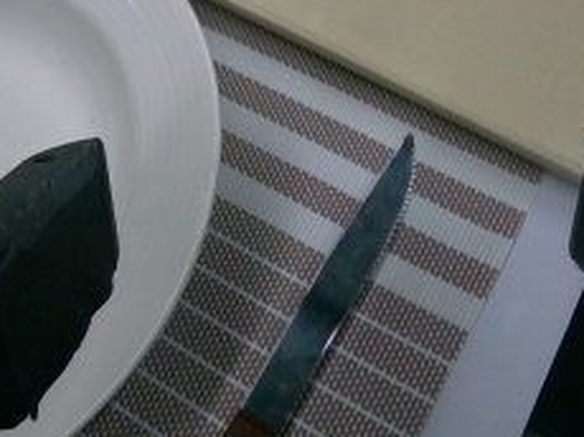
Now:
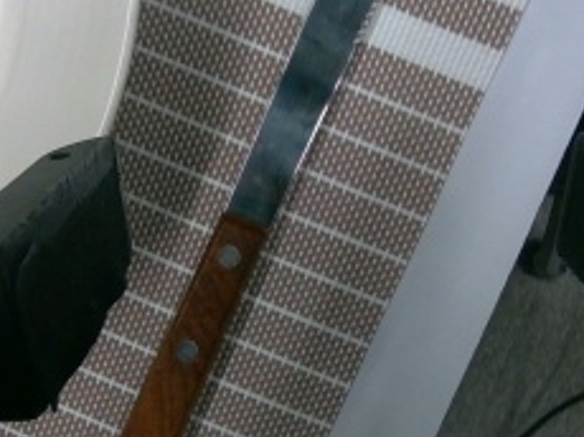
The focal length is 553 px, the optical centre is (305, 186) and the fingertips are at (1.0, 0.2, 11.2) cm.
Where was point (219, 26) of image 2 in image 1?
[259, 255]
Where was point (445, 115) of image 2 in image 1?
[435, 348]
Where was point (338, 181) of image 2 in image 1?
[341, 395]
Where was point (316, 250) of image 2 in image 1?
out of view
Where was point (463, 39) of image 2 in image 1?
[451, 287]
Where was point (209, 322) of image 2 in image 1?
out of view
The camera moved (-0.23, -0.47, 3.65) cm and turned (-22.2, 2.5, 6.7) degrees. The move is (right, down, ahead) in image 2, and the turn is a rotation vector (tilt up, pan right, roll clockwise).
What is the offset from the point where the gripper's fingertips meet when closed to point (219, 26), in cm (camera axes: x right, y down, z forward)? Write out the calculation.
Same point in image 1: (259, 255)
Lens distortion: small
With the camera's turn undone = (259, 255) rotated by (22.2, -2.5, -6.7) degrees = (229, 44)
Parallax in y = 44 - 26 = 18 px
Pixels from centre = 44 - 186 = -142 px
Depth = (focal length * move down - pixels from centre * move ahead) / parallax = (553 * (-0.47) - (-142) * 3.65) / 18 = (-259.91 - (-518.3)) / 18 = 258.39 / 18 = 14.4 cm
Right of the camera = (x - centre x) * depth / focal length = (219 - 305) * 14.4 / 553 = -2.2 cm
Down from the camera = (y - centre y) * depth / focal length = (26 - 186) * 14.4 / 553 = -4.2 cm
From the fingertips = (right, down, depth) - fingertips = (-2.2, -4.2, 14.4) - (1.0, 0.2, 11.2) = (-3.2, -4.4, 3.2) cm
Between the fingers? no
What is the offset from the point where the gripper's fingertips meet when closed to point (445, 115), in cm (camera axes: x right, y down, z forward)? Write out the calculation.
Same point in image 1: (435, 348)
Lens distortion: small
With the camera's turn undone = (435, 348) rotated by (22.2, -2.5, -6.7) degrees = (411, 115)
Parallax in x = 411 - 445 = -34 px
Pixels from centre = 411 - 305 = 106 px
Depth = (focal length * move right - pixels from centre * move ahead) / parallax = (553 * (-0.23) - 106 * 3.65) / (-34) = (-127.19 - 386.9) / (-34) = -514.09 / (-34) = 15.1 cm
Right of the camera = (x - centre x) * depth / focal length = (445 - 305) * 15.1 / 553 = 3.8 cm
Down from the camera = (y - centre y) * depth / focal length = (115 - 186) * 15.1 / 553 = -1.9 cm
From the fingertips = (right, down, depth) - fingertips = (3.8, -1.9, 15.1) - (1.0, 0.2, 11.2) = (2.8, -2.1, 3.9) cm
Between the fingers? no
